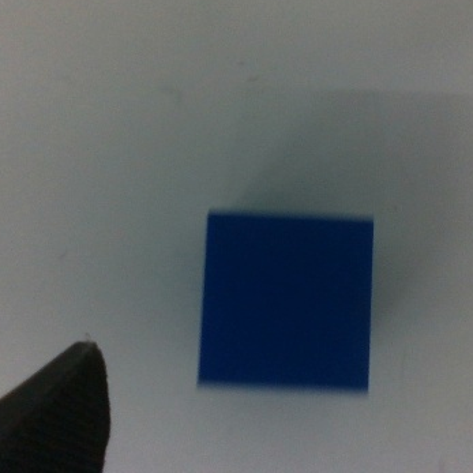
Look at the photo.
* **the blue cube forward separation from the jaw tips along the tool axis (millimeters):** 63
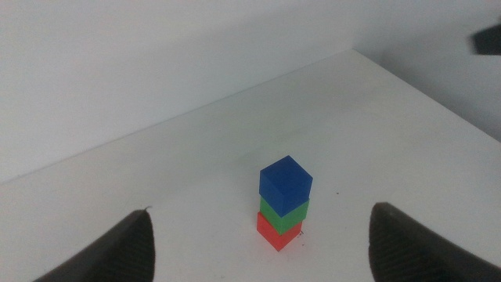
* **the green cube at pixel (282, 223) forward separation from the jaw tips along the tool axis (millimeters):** 312
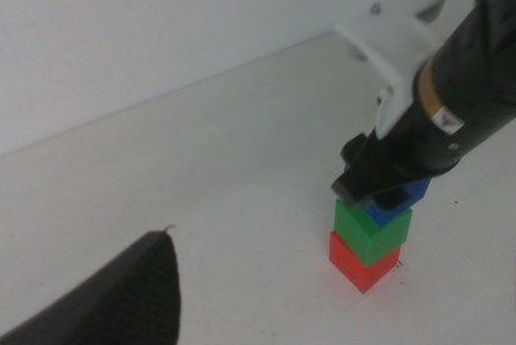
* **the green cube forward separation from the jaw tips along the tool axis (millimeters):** 310
